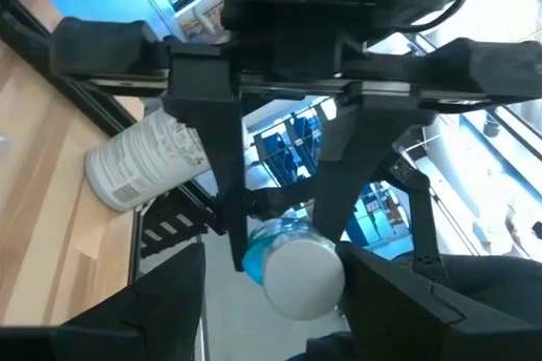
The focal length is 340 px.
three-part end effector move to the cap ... Right by 0.7 centimeters, down by 0.0 centimeters, back by 1.5 centimeters
